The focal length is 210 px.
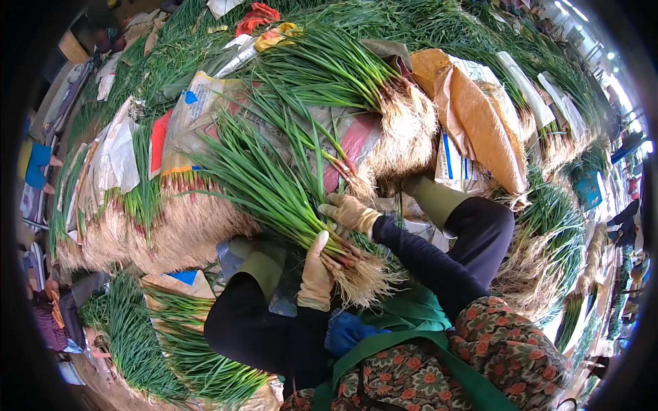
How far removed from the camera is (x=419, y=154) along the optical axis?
61.5cm

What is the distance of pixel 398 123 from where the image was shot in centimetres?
49.4

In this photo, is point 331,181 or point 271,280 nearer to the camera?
point 271,280

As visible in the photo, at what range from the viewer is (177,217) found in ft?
1.53

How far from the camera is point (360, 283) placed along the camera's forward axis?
0.38m

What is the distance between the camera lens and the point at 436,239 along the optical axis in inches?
29.32

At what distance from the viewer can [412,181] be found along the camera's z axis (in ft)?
2.50

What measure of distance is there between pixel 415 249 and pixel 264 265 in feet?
1.12

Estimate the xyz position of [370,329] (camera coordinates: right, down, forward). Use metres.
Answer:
(0.059, 0.214, 0.317)

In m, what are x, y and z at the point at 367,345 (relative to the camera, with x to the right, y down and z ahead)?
(0.045, 0.204, 0.258)

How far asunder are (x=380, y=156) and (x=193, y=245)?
638mm

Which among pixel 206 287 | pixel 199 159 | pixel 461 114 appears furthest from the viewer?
pixel 206 287

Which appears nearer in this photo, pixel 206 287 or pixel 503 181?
pixel 503 181

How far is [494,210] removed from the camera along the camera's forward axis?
1.248ft

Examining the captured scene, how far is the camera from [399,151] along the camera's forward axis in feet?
1.94

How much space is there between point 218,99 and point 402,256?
0.71 metres

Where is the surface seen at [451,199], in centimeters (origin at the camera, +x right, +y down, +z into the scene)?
(33.1, -2.1, 54.2)

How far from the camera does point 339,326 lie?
12.47 inches

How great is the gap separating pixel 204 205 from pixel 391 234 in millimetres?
477

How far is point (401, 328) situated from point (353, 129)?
1.646 feet

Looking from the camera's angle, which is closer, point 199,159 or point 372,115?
point 199,159

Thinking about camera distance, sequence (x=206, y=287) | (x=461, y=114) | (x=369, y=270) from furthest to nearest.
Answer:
1. (x=206, y=287)
2. (x=461, y=114)
3. (x=369, y=270)

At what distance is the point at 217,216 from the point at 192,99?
0.41m
